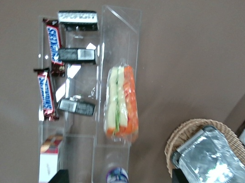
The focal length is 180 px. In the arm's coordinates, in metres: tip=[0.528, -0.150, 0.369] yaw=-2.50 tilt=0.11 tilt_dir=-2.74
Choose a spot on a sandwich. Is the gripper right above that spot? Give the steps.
Sandwich: pixel (120, 103)
Where the gripper would land: (118, 131)
Offset right in the image ≈ 0.006 m
Offset up in the image ≈ 0.041 m
Image right, in the arm's axes = (cos(yaw), sin(yaw)) = (cos(-2.50), sin(-2.50)) = (-0.801, -0.598)
Image up, in the arm's axes = (-sin(yaw), cos(yaw)) = (0.598, -0.801)
Move = offset right × image right + offset up × image up = 0.006 × (-0.801, -0.598) + 0.041 × (0.598, -0.801) = (0.020, -0.036) m
New position = tip + move = (0.528, -0.150) + (0.020, -0.036) = (0.548, -0.186) m
Distance to move = √(0.020² + (-0.036)²) = 0.041 m
Lined up (within 0.02 m)? 0.041 ≥ 0.02, so no
